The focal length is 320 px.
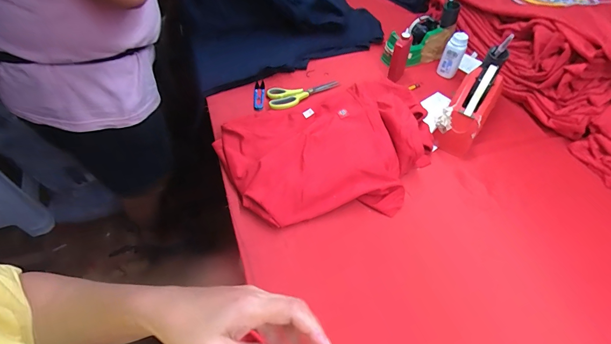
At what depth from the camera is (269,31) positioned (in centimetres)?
109.9

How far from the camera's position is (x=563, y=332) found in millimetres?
454

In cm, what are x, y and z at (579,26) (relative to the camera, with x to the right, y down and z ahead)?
(51.6, -27.5, 59.7)

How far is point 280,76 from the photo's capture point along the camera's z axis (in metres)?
0.773

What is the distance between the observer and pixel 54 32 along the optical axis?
543 mm

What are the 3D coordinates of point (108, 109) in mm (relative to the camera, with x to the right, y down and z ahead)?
(-401, -127, 647)

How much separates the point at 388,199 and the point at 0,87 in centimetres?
74.2

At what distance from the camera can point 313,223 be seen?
1.728 ft

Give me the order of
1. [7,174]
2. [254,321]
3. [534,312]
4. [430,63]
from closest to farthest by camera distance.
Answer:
1. [254,321]
2. [534,312]
3. [430,63]
4. [7,174]

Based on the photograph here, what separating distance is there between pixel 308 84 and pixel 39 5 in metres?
0.513

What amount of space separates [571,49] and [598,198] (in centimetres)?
28.3

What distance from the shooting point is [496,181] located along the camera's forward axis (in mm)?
600

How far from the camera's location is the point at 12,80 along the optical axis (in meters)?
0.573

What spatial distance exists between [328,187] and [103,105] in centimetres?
48.4

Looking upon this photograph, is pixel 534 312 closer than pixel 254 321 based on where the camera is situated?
No

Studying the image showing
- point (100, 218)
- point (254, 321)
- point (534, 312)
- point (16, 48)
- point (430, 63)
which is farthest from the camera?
point (100, 218)

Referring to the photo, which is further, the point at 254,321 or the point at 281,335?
the point at 281,335

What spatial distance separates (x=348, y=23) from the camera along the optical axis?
844 millimetres

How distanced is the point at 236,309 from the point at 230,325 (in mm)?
12

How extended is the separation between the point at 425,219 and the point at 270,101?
0.395 meters

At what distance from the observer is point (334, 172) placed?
552 mm

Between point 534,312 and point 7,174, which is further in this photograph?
point 7,174

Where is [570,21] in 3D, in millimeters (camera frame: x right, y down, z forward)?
(515, -293, 615)
